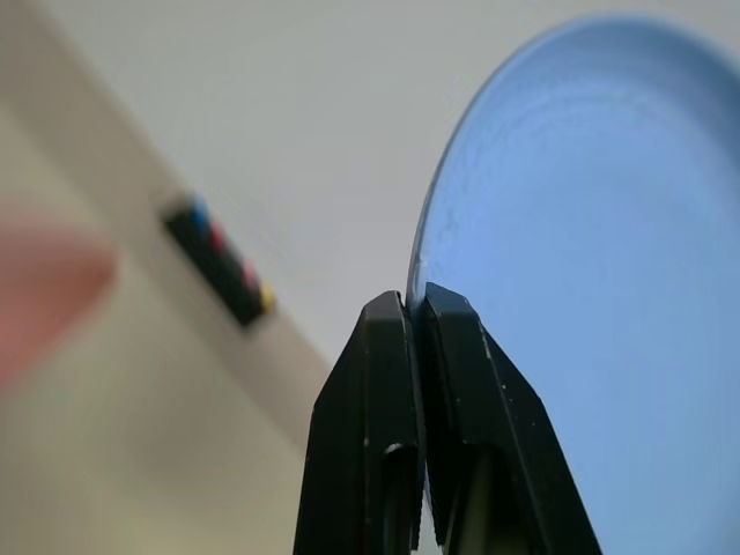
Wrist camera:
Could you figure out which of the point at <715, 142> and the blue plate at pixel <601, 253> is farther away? the point at <715, 142>
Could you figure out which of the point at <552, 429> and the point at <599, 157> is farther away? the point at <599, 157>
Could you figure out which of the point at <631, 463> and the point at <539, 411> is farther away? the point at <631, 463>
